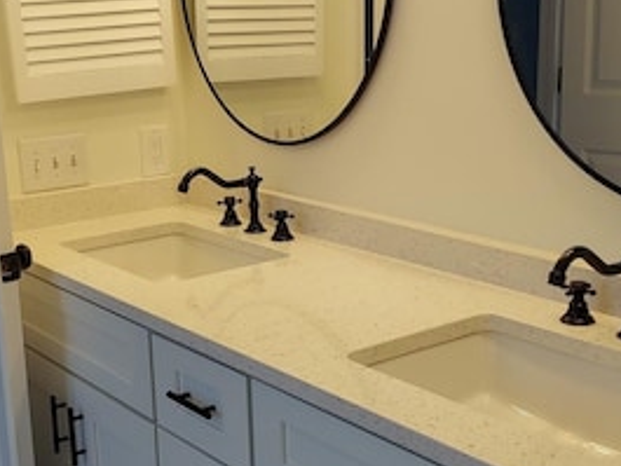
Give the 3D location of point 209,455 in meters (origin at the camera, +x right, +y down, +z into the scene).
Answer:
(-0.17, 0.37, 1.77)

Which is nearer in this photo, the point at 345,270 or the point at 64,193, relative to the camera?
the point at 345,270

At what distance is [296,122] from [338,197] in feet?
0.65

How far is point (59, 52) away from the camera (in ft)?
7.89

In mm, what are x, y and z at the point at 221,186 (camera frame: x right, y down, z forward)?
(-204, -106, 2428)

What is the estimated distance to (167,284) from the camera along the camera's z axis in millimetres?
2000

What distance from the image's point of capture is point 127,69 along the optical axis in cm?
251

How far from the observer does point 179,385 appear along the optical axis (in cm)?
182

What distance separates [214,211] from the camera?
2.59 meters

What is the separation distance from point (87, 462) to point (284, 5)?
107cm

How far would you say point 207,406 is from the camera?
175 centimetres

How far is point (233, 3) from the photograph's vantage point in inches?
96.7

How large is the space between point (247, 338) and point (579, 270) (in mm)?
566

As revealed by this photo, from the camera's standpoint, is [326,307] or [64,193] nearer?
[326,307]

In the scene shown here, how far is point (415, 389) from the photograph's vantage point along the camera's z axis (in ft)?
4.74

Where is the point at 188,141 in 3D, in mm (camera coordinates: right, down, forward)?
(-311, -231, 2701)

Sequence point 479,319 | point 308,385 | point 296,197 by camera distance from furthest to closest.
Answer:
point 296,197 > point 479,319 > point 308,385

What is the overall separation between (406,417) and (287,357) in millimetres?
291

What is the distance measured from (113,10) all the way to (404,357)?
122cm

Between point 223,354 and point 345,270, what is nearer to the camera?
point 223,354

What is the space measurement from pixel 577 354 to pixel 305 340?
1.38 ft

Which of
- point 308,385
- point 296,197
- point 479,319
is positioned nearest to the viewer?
point 308,385

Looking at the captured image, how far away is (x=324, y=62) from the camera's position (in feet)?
7.42
